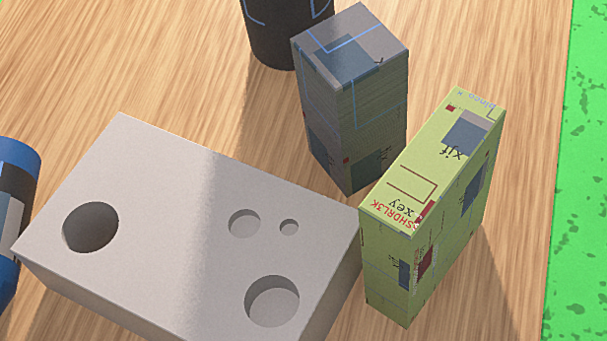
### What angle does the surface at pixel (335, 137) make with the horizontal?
90°.

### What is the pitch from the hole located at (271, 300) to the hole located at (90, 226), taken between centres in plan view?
95mm.

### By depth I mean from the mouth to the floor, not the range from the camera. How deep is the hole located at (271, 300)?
14mm.

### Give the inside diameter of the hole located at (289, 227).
9mm.

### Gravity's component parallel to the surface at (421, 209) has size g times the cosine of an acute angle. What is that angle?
90°.

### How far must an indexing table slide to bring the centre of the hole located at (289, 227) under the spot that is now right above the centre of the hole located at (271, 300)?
36mm.

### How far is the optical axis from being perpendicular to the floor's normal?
57°.

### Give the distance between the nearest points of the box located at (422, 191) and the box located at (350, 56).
29mm.

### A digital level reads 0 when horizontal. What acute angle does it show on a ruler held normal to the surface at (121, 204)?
90°.

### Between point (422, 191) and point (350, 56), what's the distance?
76mm.

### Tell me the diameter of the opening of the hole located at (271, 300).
24mm.

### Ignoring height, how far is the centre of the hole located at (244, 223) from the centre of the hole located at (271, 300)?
40mm.

